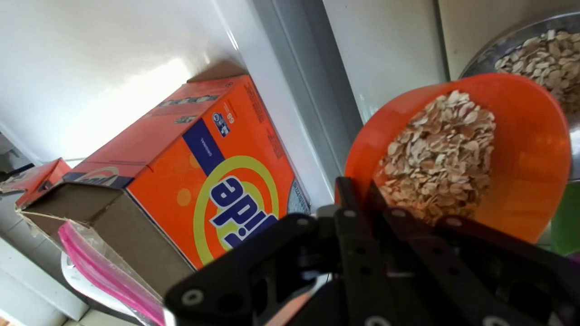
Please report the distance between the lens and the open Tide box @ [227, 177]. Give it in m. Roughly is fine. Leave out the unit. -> 0.34
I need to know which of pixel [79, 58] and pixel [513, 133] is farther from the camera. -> pixel [79, 58]
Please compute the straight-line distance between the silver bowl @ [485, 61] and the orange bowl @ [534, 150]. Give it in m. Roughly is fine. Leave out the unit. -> 0.07
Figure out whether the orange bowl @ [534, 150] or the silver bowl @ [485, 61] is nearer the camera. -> orange bowl
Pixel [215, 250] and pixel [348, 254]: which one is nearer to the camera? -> pixel [348, 254]
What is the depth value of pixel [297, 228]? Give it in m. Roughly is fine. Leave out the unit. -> 0.12
